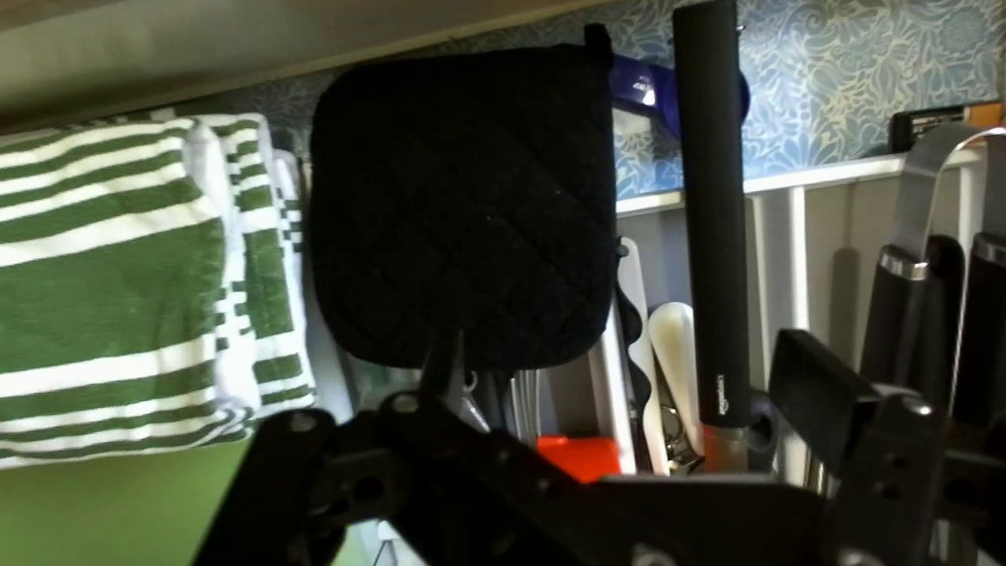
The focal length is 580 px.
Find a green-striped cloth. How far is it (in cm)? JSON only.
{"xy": [103, 298], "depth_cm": 28.5}
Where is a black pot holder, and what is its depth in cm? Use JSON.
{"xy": [464, 205], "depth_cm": 29.5}
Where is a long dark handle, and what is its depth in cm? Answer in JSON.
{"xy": [712, 212], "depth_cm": 28.5}
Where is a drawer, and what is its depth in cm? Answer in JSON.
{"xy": [826, 93], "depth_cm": 31.9}
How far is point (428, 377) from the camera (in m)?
0.13
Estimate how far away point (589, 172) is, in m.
0.29
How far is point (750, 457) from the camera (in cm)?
34.7
